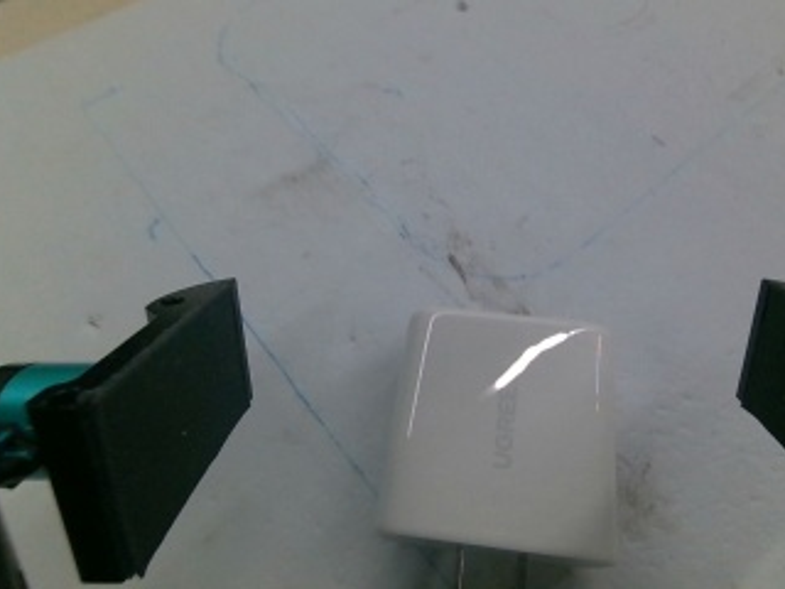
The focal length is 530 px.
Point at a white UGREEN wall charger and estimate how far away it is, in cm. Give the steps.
Pixel: (501, 447)
Opposite edges: (495, 547), (527, 318)
Size in pixels = √((527 − 495)² + (547 − 318)²) = 231 px
True size ≈ 4.7 cm
Depth = focal length × true size / size in pixels = 530 × 4.7 / 231 = 10.8 cm
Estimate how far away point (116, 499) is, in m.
0.06
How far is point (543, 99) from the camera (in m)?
0.19
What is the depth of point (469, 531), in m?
0.10
